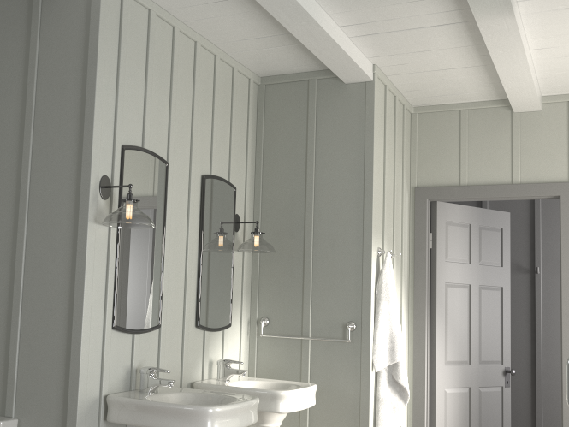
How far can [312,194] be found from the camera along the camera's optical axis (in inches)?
185

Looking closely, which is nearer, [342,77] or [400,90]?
[342,77]

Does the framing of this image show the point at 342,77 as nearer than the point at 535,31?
No

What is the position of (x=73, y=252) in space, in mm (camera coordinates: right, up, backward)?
(-907, -166, -3172)

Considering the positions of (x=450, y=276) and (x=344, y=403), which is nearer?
(x=344, y=403)

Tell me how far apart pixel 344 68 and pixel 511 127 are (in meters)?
1.52

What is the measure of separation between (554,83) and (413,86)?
2.79 feet

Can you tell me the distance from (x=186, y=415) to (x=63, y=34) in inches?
69.4

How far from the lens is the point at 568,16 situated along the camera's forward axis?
3.90 meters

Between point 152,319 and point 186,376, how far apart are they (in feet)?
1.57

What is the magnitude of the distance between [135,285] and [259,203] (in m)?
1.49

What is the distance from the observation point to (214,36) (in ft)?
13.7

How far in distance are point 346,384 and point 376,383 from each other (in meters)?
0.23

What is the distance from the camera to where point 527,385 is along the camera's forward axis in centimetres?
634

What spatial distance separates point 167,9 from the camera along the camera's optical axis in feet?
12.4

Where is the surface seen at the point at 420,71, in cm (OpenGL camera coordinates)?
(82, 87, -478)

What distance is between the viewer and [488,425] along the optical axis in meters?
5.65

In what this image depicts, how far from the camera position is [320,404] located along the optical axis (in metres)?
4.52

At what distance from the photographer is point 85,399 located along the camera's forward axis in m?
3.10

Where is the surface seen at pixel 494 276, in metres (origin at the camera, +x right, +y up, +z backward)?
(1.53, -0.47, -5.82)

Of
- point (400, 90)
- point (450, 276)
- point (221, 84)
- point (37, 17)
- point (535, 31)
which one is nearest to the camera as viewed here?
point (37, 17)

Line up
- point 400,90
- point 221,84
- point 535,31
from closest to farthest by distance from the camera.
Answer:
1. point 535,31
2. point 221,84
3. point 400,90

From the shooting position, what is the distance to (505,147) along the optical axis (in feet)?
17.5
